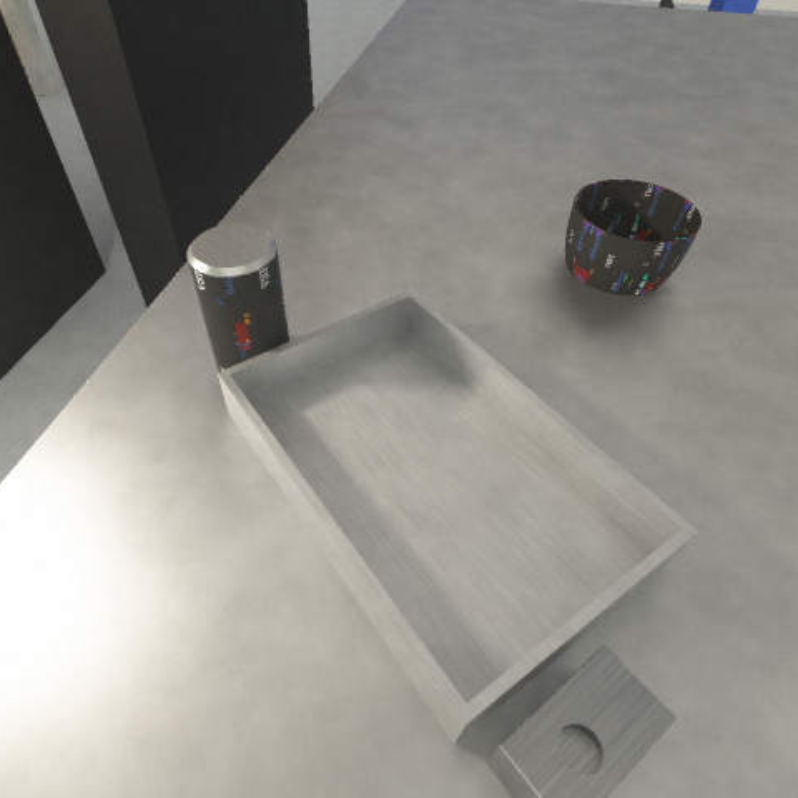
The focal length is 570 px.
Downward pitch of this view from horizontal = 48 deg
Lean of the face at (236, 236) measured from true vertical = 90 deg
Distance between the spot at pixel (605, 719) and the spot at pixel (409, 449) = 21.4 centimeters
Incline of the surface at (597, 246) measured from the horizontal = 88 deg
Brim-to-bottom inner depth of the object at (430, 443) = 3.8 centimeters
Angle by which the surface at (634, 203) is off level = 87 deg
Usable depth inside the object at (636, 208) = 6.3 centimeters
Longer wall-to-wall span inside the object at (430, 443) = 27.7 centimeters
